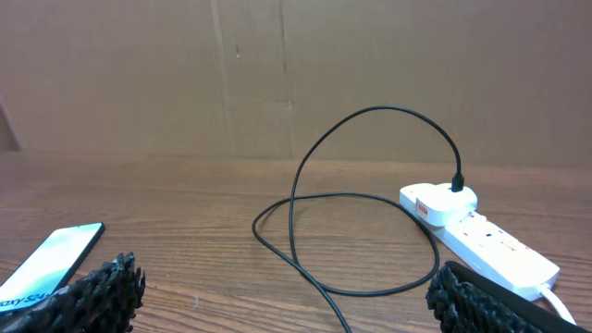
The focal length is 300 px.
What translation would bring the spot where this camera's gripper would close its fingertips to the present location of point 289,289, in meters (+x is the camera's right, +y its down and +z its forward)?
(-0.003, 0.102, 0.236)

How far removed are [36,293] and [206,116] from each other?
1.448ft

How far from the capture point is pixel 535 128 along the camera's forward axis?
1.754 feet

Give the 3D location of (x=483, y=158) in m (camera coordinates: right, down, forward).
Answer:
(0.366, -0.013, 0.575)

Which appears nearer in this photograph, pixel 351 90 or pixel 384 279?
pixel 384 279

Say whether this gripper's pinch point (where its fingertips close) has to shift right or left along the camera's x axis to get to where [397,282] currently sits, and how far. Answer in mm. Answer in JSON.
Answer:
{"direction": "right", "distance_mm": 114}

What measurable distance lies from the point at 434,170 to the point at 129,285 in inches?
22.60

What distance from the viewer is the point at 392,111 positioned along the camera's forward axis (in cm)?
58.3

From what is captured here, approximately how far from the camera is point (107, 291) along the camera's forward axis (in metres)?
0.076

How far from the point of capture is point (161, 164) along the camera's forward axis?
0.701 meters

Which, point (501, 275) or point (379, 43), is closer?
point (501, 275)

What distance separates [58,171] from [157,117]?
10.55 inches

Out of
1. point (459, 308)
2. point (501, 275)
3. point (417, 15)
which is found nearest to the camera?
point (459, 308)

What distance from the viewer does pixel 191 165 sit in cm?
68.2

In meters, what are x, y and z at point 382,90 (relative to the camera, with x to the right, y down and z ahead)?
(0.170, -0.144, 0.573)

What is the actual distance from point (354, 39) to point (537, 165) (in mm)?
414

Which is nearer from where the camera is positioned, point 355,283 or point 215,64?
point 355,283

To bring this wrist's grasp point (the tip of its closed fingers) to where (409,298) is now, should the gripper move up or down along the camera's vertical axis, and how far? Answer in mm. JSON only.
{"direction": "down", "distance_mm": 102}

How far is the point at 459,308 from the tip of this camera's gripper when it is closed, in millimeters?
49

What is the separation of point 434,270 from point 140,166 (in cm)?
63.7

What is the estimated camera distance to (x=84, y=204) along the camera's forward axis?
1.787ft

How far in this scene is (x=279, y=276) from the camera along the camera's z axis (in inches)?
13.74

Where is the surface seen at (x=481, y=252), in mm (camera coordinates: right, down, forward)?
(204, 95, 323)

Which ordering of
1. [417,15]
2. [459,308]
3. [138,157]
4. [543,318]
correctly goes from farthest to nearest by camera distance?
[138,157]
[417,15]
[459,308]
[543,318]

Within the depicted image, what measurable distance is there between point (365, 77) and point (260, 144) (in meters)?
0.268

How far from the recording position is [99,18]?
656 millimetres

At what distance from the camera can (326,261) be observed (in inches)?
14.41
